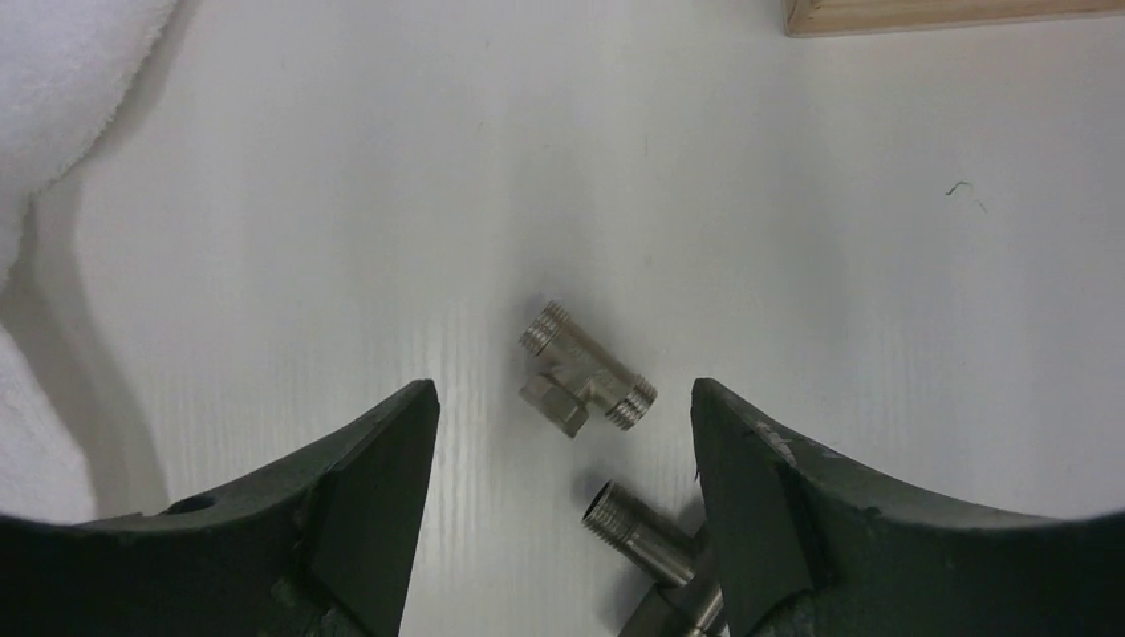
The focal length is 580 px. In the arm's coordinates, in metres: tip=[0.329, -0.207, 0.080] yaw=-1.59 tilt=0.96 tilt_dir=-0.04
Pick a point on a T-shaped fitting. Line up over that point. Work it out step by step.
T-shaped fitting: pixel (584, 378)
Going straight down, the gripper lands at: (562, 384)
Error right in the picture ≈ 0.008 m
Error up in the picture ≈ 0.002 m
Picture right, in the arm's axes = (cos(yaw), sin(yaw)) = (cos(-1.59), sin(-1.59)) = (-0.019, -1.000)
Picture up, in the arm's axes = (-sin(yaw), cos(yaw)) = (1.000, -0.019)
Move = error right · picture right + error up · picture up = 0.008 · (-0.019, -1.000) + 0.002 · (1.000, -0.019) = (0.002, -0.008) m
Target = tip + move = (0.329, -0.207) + (0.002, -0.008) = (0.331, -0.215) m
Length of the move = √(0.002² + (-0.008)²) = 0.008 m
Lined up to begin with (within 0.02 m)? 0.008 < 0.02, so yes
